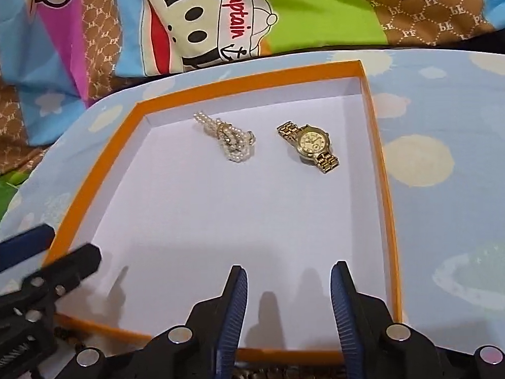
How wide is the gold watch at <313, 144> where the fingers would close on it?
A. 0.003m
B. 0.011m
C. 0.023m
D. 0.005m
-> C. 0.023m
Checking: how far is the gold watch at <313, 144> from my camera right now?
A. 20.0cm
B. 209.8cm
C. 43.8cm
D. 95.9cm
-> A. 20.0cm
